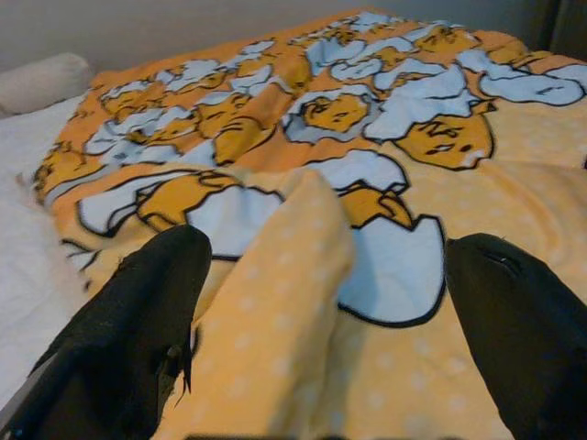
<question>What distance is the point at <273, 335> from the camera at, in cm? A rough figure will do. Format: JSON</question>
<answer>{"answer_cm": 23}</answer>
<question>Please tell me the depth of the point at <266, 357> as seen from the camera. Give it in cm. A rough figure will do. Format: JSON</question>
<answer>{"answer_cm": 22}</answer>
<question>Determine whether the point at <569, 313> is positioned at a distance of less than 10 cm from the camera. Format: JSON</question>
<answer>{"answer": true}</answer>
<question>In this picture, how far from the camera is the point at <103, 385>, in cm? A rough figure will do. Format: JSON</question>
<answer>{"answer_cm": 6}</answer>
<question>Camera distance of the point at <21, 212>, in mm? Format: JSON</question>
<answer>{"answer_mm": 592}</answer>
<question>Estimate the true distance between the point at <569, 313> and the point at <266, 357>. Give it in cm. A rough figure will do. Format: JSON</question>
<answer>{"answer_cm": 18}</answer>
